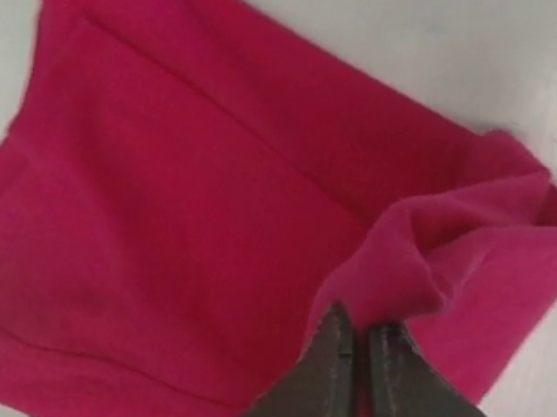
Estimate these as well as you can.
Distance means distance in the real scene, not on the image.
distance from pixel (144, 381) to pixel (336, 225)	13.2 cm.
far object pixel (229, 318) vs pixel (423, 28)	Pixel (229, 318).
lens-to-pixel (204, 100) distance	33.2 cm.
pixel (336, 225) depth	32.6 cm.
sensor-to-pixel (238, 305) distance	35.0 cm.
